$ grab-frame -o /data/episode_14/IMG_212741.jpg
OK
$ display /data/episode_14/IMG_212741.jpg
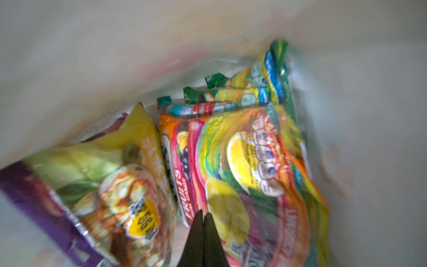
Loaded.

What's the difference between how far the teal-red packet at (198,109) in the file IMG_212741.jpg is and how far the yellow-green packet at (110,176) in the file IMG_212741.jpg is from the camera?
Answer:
1.3 inches
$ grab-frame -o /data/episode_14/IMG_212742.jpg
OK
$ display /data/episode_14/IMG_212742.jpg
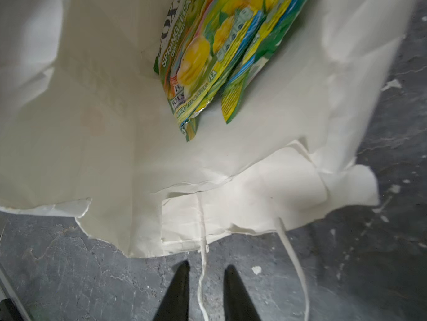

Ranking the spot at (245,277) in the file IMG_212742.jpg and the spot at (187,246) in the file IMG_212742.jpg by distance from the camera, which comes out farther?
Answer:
the spot at (187,246) in the file IMG_212742.jpg
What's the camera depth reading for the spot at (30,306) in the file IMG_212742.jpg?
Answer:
12.6 inches
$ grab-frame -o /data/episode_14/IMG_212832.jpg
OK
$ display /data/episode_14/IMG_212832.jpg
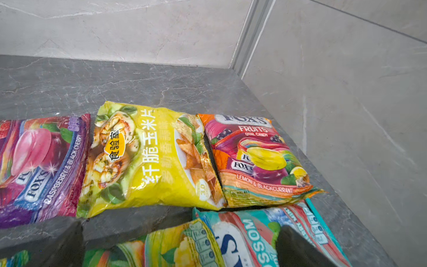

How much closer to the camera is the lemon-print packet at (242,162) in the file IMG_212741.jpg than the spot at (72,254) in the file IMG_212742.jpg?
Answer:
8.7 inches
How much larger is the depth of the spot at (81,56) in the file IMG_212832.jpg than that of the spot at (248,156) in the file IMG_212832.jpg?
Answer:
4.6 inches
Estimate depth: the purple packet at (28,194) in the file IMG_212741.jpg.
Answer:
3.4 inches
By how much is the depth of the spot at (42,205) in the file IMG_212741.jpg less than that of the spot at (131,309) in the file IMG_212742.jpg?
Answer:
5.3 inches
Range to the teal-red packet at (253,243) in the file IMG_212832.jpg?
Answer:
7.4 inches
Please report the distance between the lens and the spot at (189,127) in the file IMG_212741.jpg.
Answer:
4.2 inches
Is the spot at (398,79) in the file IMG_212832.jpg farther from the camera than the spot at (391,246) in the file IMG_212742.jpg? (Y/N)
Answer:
Y
